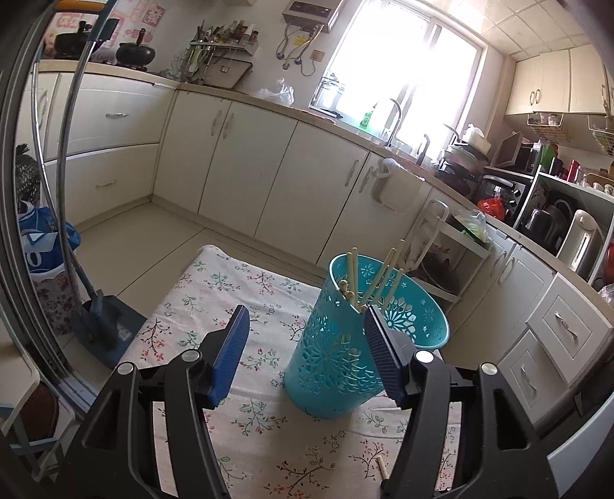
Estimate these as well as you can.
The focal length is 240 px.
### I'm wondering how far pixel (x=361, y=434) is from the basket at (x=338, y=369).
Approximately 13.3 centimeters.

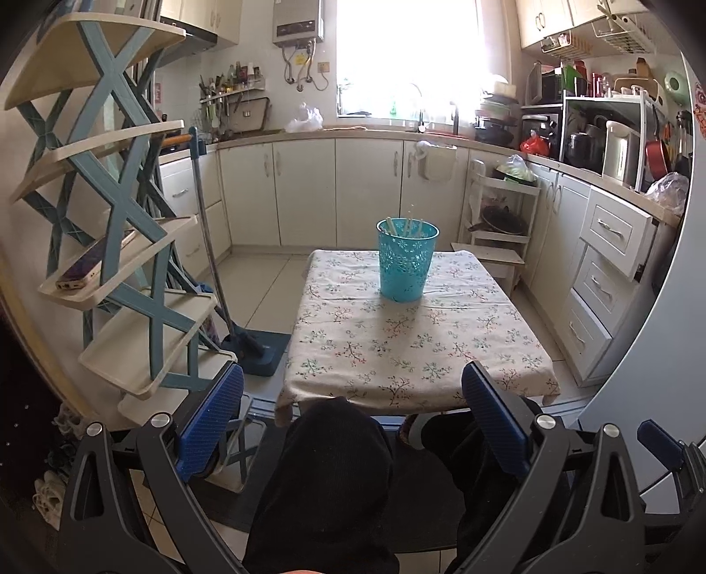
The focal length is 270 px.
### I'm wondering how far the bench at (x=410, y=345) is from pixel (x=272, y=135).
Approximately 142.3 centimeters.

